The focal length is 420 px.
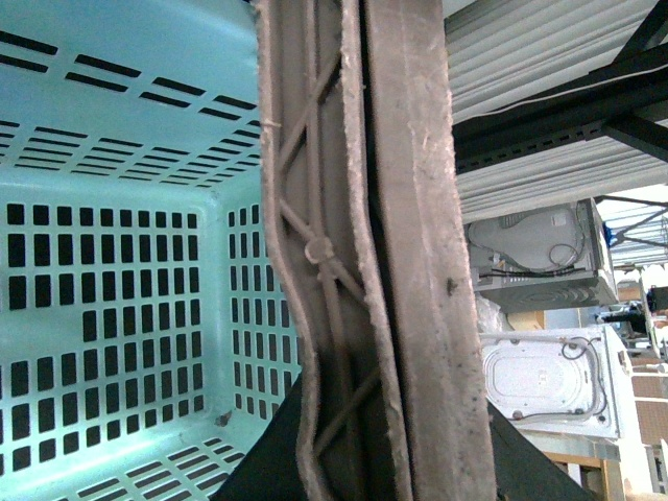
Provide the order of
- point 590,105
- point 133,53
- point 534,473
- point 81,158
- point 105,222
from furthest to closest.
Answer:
point 590,105 > point 105,222 > point 81,158 > point 133,53 > point 534,473

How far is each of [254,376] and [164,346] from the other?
0.245 feet

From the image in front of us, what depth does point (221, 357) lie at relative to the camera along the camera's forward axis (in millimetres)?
355

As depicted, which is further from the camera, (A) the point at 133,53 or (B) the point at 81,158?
(B) the point at 81,158

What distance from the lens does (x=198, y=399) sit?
340mm

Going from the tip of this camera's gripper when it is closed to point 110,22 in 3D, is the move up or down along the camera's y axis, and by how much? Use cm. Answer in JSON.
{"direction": "up", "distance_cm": 9.7}

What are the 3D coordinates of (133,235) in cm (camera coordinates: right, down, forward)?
(-14.9, -1.4, 30.7)

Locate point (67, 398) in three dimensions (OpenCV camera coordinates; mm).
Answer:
(-181, 98, 281)

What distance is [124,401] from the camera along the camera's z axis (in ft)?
1.00

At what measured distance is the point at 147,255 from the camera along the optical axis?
0.32 m

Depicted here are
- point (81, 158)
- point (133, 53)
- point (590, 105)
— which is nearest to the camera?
point (133, 53)

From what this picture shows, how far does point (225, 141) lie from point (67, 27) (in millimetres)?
108

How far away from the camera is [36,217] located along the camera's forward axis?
0.874 ft

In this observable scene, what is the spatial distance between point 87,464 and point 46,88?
243 mm

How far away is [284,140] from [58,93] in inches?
5.64

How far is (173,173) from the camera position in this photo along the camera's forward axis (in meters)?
0.29

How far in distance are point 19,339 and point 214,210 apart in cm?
16.1

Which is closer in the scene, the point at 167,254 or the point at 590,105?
the point at 167,254

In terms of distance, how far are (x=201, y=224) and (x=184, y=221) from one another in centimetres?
1.5

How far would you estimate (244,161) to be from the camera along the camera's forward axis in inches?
10.81

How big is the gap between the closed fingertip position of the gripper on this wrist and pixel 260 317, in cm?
23.2

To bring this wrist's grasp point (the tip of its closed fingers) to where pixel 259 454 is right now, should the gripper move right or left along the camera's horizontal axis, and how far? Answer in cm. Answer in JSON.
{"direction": "left", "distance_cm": 2.2}

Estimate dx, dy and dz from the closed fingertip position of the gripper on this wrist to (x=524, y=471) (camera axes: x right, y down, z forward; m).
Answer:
(0.021, 0.013, -0.037)

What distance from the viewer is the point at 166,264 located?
0.33 m

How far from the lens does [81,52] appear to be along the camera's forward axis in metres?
0.15

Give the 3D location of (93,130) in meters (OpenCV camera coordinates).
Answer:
(-0.121, -0.063, 0.209)

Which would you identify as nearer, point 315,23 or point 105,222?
point 315,23
